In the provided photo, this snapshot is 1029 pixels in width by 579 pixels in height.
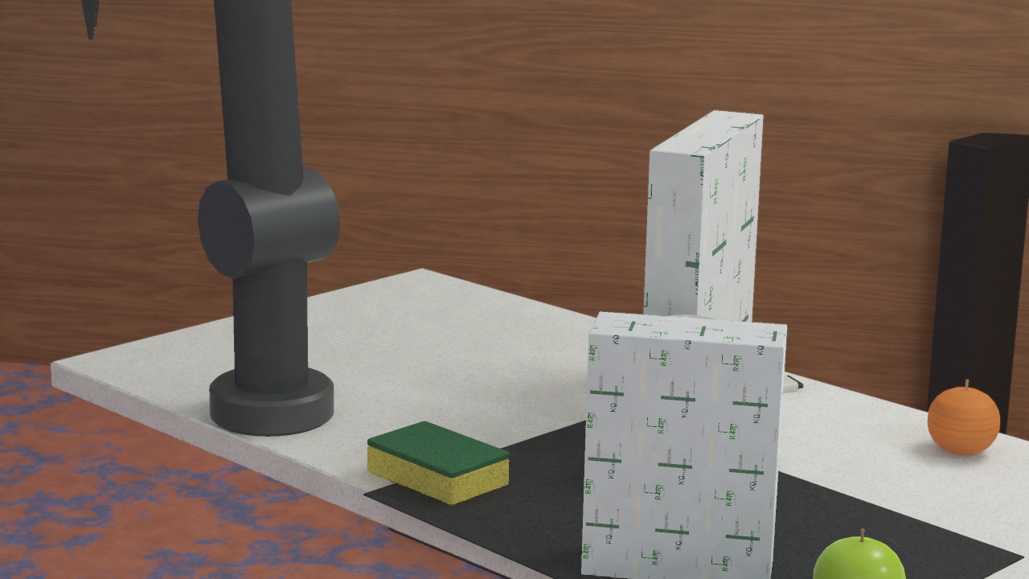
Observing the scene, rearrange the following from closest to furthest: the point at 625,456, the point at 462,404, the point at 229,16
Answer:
the point at 625,456, the point at 229,16, the point at 462,404

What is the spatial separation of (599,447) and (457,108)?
2.911 meters

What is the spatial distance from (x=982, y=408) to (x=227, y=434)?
2.329ft

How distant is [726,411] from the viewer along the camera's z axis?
1.490 meters

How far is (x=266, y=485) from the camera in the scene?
4012 millimetres

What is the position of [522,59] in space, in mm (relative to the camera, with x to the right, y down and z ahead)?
(17, -510, 4316)

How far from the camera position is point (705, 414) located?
149.4 cm

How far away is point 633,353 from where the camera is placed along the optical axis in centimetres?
149.1

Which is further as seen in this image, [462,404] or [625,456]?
[462,404]

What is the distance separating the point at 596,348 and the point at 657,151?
0.332 m

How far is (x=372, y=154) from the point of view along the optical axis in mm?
4437

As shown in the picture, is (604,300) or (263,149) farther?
(604,300)

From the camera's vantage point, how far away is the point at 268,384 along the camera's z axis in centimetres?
184.8

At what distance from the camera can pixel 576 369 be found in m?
2.049

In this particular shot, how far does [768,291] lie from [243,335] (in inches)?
104.42

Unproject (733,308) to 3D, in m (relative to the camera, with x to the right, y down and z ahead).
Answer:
(0.218, 0.019, 1.928)

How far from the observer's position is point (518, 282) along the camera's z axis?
4460 millimetres
